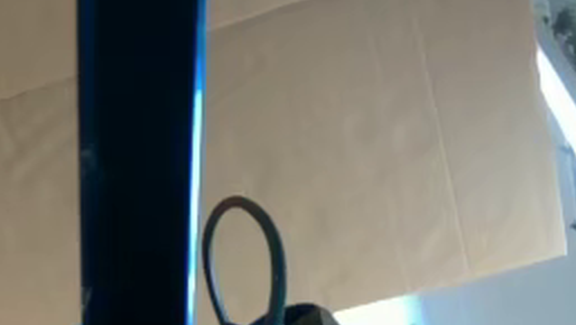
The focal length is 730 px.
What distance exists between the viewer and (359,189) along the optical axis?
95.6 centimetres

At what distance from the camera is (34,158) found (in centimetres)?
88.9

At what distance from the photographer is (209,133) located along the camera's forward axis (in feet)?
2.963

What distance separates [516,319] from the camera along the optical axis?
4047mm

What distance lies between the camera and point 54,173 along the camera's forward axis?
900 mm

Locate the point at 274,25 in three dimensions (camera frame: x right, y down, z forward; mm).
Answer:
(-20, -158, 865)

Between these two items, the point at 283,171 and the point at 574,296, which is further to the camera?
the point at 574,296

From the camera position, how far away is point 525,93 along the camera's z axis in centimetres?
93.5

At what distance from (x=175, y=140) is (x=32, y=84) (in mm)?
855

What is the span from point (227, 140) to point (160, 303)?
85.0 centimetres

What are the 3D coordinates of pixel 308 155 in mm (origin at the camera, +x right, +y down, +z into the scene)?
(20, -8, 930)

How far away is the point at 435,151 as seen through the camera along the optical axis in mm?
948

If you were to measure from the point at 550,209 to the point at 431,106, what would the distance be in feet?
0.705

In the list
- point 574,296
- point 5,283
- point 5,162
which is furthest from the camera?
point 574,296

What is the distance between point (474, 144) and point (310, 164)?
197 mm

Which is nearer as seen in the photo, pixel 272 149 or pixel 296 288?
pixel 272 149

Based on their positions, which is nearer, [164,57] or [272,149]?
[164,57]

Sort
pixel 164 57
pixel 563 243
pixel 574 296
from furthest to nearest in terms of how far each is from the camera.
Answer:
pixel 574 296, pixel 563 243, pixel 164 57

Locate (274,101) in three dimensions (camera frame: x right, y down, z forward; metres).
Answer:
(-0.021, -0.073, 0.898)

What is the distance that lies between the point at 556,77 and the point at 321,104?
2804mm

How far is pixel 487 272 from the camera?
102.4 centimetres

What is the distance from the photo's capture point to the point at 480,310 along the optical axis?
400.9 cm

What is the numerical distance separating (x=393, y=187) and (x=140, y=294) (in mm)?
909
